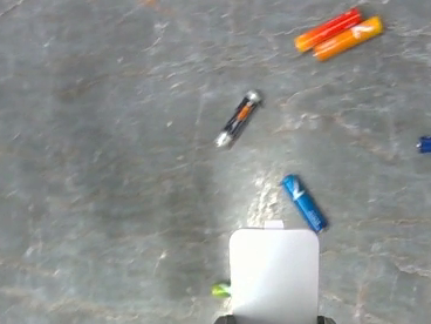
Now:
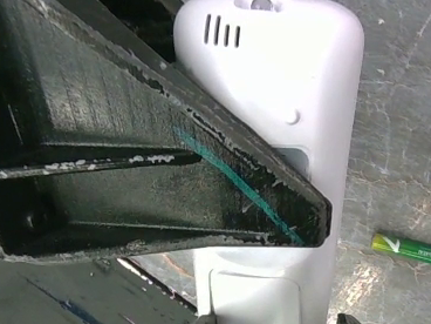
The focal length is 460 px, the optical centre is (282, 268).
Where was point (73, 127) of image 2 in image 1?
out of view
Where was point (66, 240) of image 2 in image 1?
moved
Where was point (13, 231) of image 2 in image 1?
moved
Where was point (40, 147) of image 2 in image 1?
out of view
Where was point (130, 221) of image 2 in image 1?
out of view
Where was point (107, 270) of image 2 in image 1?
out of view
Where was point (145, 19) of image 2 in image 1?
out of view
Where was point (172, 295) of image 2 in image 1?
out of view
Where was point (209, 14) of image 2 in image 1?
out of view
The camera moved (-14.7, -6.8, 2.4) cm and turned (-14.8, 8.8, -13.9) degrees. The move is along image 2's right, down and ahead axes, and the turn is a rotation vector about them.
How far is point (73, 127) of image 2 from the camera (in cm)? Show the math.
In image 1: out of view, so can't triangulate
Estimated depth: about 10.4 cm
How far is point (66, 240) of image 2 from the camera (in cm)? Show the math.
In image 1: it moved, so can't triangulate
Estimated depth: about 11.7 cm
